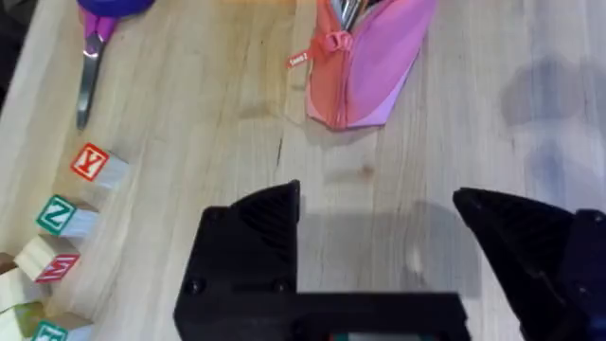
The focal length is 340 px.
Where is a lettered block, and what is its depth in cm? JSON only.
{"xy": [47, 259], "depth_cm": 29.7}
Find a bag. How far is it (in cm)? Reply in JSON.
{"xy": [365, 58], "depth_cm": 26.5}
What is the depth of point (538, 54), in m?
0.329
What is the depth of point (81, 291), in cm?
31.7
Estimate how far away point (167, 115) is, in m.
0.357
